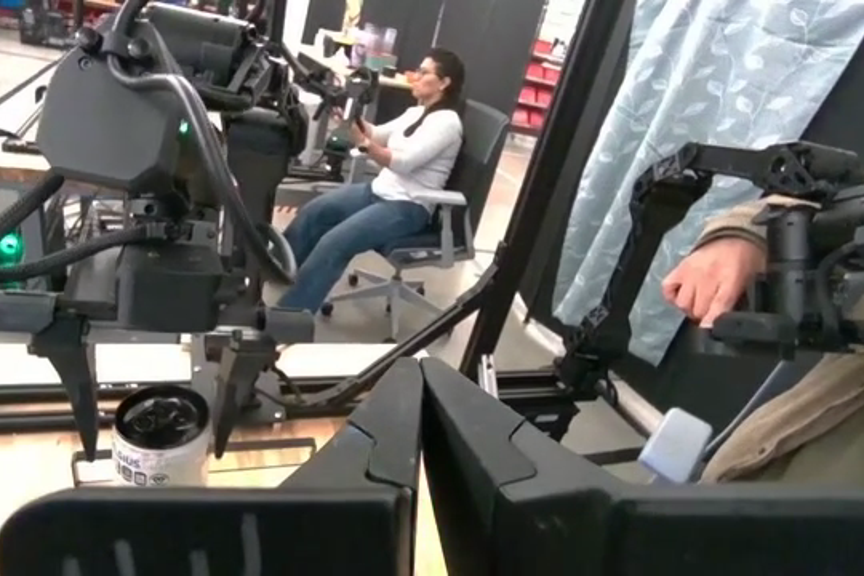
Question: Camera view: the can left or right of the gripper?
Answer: Left, judging by the image.

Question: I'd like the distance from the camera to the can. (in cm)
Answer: Estimated at 31.3 cm.

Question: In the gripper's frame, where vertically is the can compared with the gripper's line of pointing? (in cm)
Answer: Target offset 12.2 cm down.

